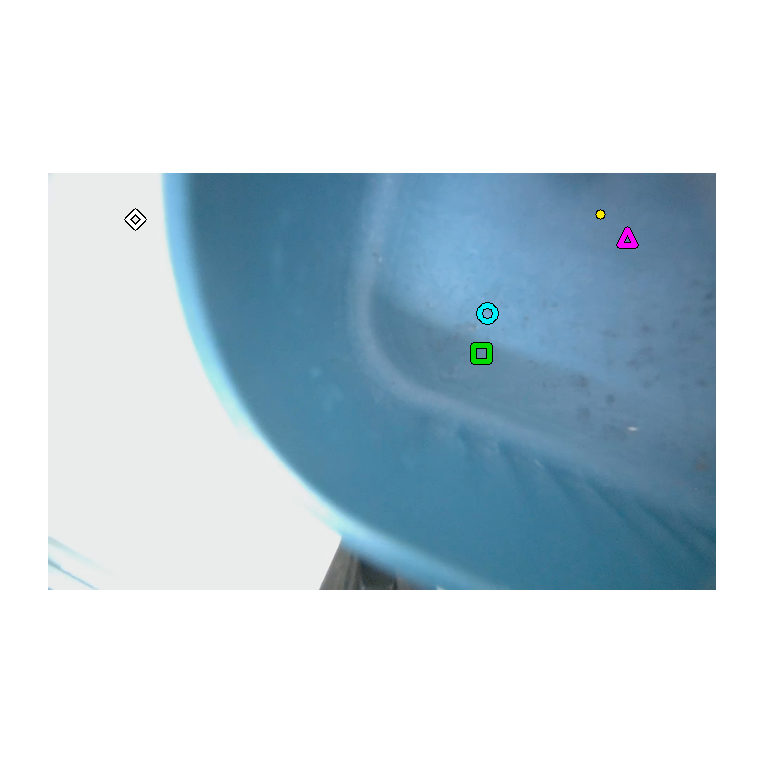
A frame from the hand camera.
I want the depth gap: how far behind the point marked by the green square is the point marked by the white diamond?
Approximately 2.3 centimetres
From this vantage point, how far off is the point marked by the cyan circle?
Approximately 8.6 centimetres
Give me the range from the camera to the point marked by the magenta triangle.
Approximately 7.6 centimetres
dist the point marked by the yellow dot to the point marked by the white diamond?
Approximately 19.3 centimetres
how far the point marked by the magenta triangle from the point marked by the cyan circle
Approximately 4.7 centimetres
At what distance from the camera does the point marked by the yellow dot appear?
Approximately 7.6 centimetres
